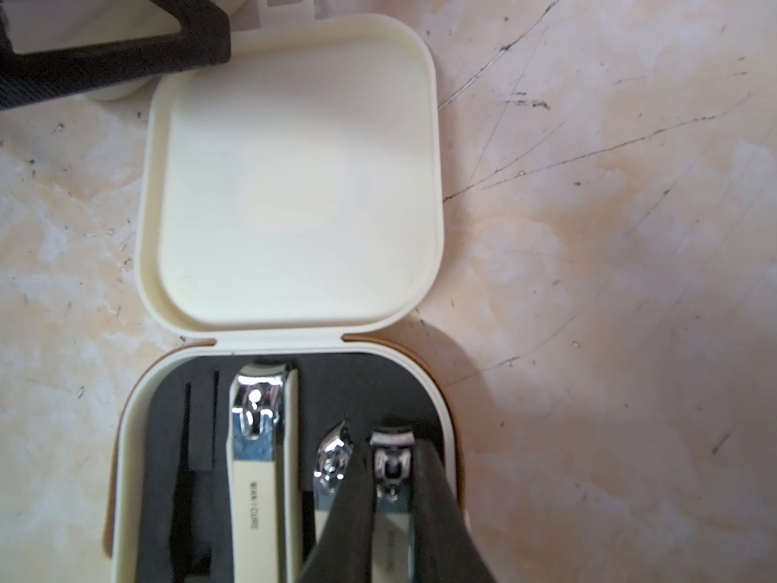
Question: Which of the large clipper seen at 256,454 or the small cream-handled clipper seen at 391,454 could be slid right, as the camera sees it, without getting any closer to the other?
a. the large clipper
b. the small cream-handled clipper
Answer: b. the small cream-handled clipper

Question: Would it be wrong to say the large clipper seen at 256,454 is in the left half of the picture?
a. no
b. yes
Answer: a. no

